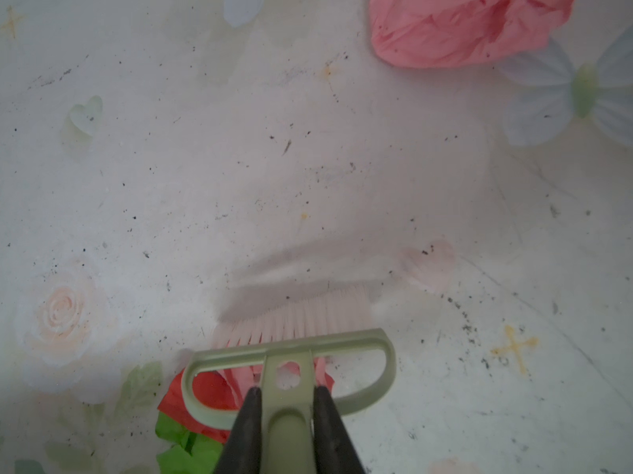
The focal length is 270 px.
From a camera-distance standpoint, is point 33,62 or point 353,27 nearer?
point 353,27

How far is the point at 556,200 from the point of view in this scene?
0.592 ft

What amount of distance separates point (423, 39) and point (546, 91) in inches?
3.29

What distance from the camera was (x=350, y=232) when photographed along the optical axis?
0.186 meters

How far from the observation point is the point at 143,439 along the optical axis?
0.579 feet

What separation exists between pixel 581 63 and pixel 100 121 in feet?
1.145

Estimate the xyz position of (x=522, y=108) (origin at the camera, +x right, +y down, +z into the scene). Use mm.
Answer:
(129, -76, 189)

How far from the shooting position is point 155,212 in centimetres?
19.9

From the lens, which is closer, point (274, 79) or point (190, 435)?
point (190, 435)

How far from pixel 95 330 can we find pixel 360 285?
0.208 m

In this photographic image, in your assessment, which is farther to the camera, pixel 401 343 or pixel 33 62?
pixel 33 62

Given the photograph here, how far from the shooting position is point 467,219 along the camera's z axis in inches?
7.17

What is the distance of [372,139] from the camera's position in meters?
0.194

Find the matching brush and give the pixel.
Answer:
[286, 348]

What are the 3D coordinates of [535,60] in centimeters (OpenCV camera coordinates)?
(13.8, -10.5, 19.3)

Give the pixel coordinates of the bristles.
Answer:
[298,316]

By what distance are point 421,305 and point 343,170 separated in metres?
0.098

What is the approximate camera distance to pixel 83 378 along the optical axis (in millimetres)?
185

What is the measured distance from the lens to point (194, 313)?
186 mm
